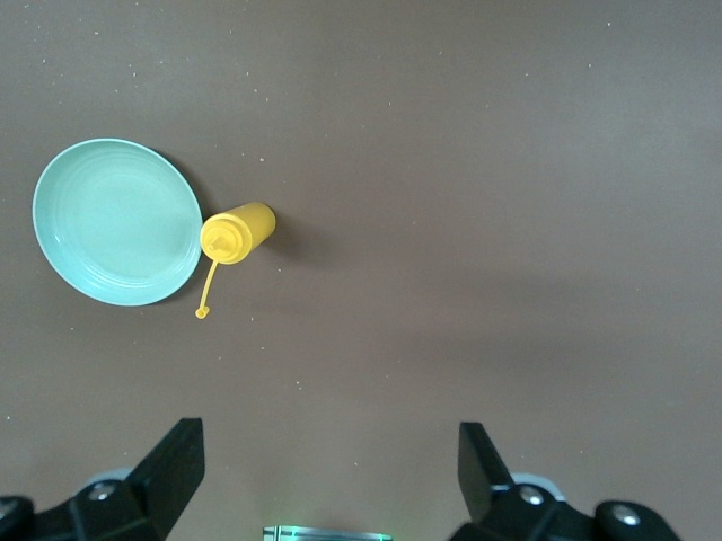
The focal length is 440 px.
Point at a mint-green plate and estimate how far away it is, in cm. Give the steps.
Position in the image: (116, 213)
Opposite edges: (117, 140), (117, 304)
Apparent size = 304 - 140 = 164 px
Actual size: about 19.7 cm
Depth = focal length * actual size / apparent size = 440 * 19.7 / 164 = 52.9 cm
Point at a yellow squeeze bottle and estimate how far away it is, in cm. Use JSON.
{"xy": [234, 231], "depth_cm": 38.6}
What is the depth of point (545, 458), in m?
0.625
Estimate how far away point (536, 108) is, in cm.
50.5
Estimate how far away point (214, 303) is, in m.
0.561
